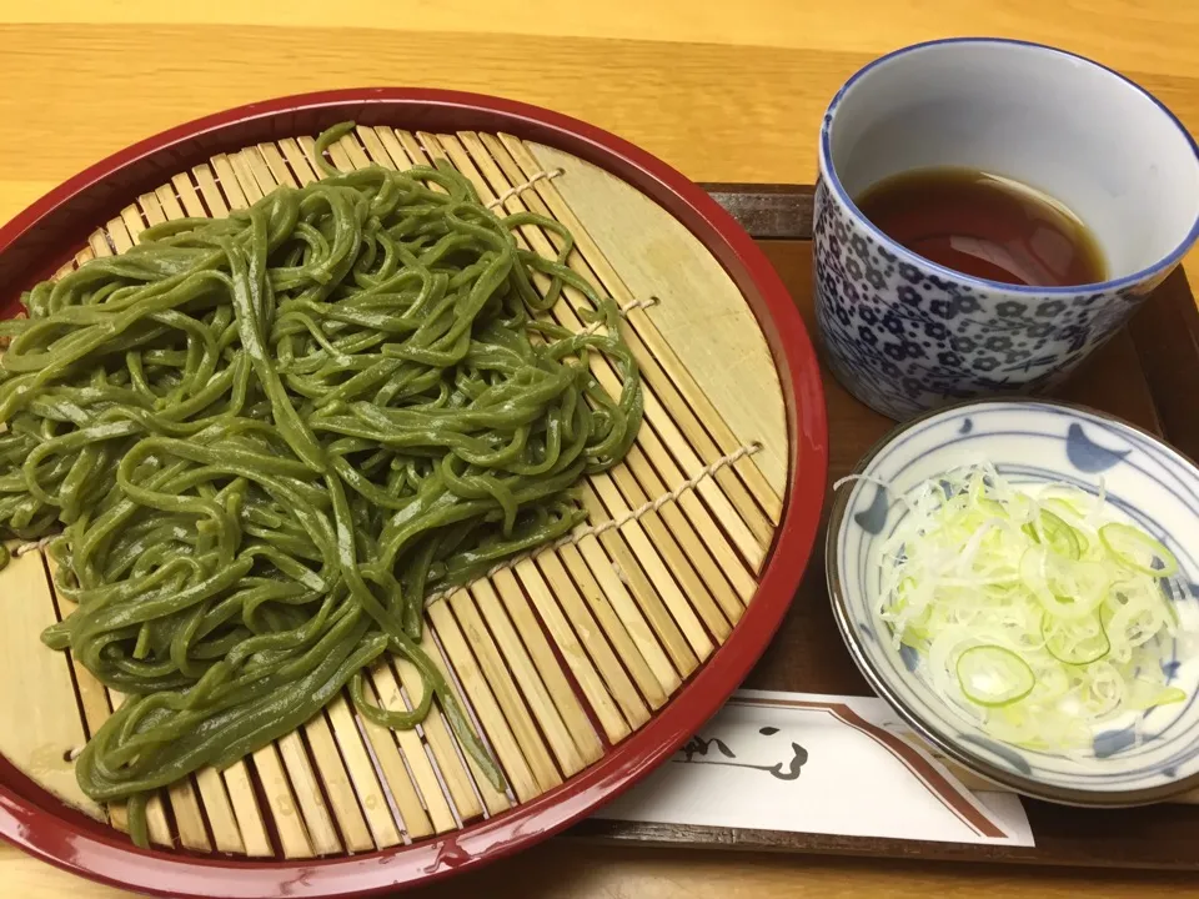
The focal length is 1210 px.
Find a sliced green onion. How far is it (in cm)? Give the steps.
Location: (1031, 606)
Edge pixels: (876, 481), (1178, 701)
Apparent size = sqrt((1178 - 876)**2 + (701 - 481)**2) = 374 px
Actual size ~ 8.0 cm
Depth = focal length * actual size / apparent size = 1210 * 8.0 / 374 = 25.9 cm
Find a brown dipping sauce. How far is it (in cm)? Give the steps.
Location: (986, 227)
Edge pixels: (863, 192), (1105, 265)
Apparent size = sqrt((1105 - 863)**2 + (265 - 192)**2) = 253 px
Actual size ~ 6.3 cm
Depth = focal length * actual size / apparent size = 1210 * 6.3 / 253 = 30.1 cm
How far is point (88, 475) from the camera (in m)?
0.257
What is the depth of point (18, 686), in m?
0.245
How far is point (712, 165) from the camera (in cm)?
37.2
